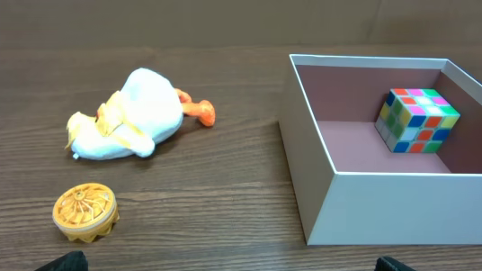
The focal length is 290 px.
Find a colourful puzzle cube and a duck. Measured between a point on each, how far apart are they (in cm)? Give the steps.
Colourful puzzle cube: pixel (417, 117), depth ≈ 31.8 cm
Duck: pixel (138, 120), depth ≈ 30.3 cm
Difference across the image ≈ 30.2 cm
Depth difference = 31.8 - 30.3 = 1.5 cm
Straight-line distance = √(difference across the image² + depth difference²) = √(30.2² + 1.5²) = 30.2 cm
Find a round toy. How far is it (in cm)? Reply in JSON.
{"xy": [85, 214], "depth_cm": 24.5}
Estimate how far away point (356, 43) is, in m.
0.607
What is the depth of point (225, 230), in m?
0.268
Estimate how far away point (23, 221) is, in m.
0.266
